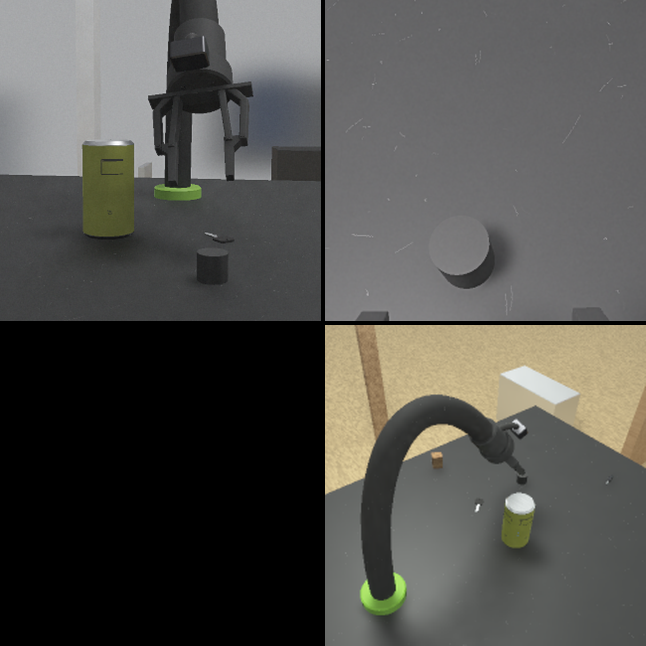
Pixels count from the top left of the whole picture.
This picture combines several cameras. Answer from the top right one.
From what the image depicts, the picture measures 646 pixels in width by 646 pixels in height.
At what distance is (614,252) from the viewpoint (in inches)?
8.05

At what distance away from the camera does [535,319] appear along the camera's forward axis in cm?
19.3

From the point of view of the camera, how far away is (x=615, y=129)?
24.2 cm

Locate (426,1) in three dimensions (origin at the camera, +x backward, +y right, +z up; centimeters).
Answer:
(-33.0, -5.0, 13.4)

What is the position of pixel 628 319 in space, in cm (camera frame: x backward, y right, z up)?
(-18.8, 6.7, -7.4)

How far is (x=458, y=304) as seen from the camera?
7.88 inches

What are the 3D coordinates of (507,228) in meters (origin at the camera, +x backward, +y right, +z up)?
(-0.218, 0.012, -0.037)

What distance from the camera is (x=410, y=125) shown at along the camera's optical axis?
263mm

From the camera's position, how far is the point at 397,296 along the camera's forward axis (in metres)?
0.206

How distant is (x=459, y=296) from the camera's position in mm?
202

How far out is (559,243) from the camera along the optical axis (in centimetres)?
21.0

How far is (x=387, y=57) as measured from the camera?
0.300m
